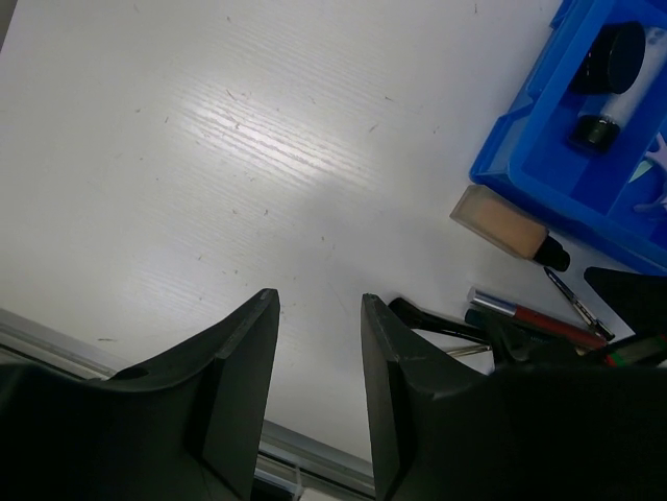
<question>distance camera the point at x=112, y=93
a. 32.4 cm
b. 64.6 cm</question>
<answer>a.</answer>
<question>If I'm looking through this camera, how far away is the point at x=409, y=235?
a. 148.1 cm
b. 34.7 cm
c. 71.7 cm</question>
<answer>b.</answer>
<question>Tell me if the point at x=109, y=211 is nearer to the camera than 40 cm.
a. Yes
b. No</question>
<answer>a.</answer>
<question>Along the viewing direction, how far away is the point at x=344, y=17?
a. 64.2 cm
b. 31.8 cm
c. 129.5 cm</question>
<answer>b.</answer>
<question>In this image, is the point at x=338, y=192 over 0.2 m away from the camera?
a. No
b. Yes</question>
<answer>b.</answer>
